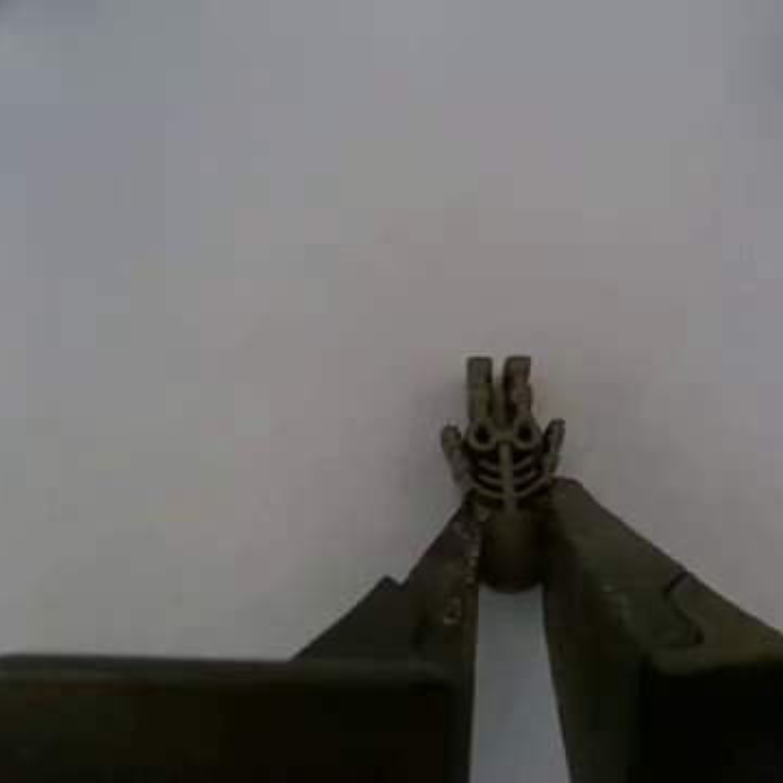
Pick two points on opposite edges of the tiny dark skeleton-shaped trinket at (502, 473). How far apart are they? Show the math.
Real span ~ 3.3 cm
Edge pixels: (502, 377), (502, 590)
Span in pixels = 590 - 377 = 213 px
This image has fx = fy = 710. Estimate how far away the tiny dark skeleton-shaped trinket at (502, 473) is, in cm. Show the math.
Distance = focal length * real span / span in pixels = 710 * 3.3 / 213 = 11.0 cm
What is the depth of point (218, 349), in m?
0.117
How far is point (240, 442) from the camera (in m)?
0.113
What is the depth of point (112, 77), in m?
0.128
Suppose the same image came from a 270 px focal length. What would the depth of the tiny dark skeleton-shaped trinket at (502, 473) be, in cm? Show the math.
Distance = focal length * real span / span in pixels = 270 * 3.3 / 213 = 4.2 cm
